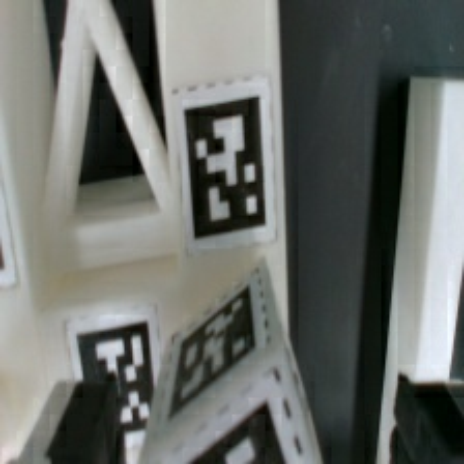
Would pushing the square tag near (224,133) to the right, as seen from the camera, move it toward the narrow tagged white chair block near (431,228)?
yes

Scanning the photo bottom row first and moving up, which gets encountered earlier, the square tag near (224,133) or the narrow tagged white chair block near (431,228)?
the narrow tagged white chair block

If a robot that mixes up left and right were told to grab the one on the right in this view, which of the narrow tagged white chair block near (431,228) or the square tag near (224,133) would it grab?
the square tag

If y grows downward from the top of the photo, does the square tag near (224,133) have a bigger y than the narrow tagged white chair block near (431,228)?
no

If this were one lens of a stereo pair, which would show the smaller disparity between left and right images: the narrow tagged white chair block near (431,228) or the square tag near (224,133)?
the narrow tagged white chair block

